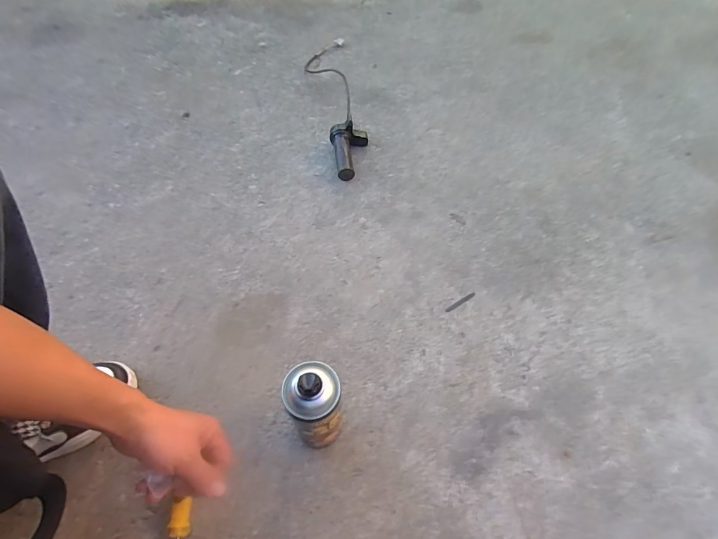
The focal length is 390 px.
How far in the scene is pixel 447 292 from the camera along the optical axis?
2.156 ft

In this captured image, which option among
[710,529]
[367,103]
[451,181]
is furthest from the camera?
[367,103]

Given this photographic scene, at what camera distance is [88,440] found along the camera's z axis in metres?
0.520

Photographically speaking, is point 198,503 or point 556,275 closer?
point 198,503

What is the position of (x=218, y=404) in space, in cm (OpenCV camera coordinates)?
(-19.9, 19.1, 55.8)

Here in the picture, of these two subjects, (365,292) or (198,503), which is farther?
(365,292)

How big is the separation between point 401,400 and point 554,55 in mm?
1000

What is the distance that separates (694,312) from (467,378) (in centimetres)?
40.3

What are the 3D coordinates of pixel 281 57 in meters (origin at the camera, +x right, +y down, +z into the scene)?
(-0.197, -0.536, 0.998)

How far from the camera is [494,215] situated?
752 millimetres

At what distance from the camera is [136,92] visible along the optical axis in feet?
3.035

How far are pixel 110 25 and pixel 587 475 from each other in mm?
1452

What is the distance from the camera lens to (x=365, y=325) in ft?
2.056

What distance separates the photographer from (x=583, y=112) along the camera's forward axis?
3.079 feet

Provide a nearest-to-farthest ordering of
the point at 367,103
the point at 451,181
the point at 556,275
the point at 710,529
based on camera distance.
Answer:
the point at 710,529
the point at 556,275
the point at 451,181
the point at 367,103

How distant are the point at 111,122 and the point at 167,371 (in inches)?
24.25

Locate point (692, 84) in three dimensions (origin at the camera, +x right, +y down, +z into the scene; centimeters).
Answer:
(86.1, -47.7, 101.6)

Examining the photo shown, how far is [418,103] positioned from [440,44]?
273 millimetres

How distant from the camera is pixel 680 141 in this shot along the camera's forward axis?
2.891ft

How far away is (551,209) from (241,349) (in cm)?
62.5

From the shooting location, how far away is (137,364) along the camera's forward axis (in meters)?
0.587

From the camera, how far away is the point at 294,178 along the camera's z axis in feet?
2.602
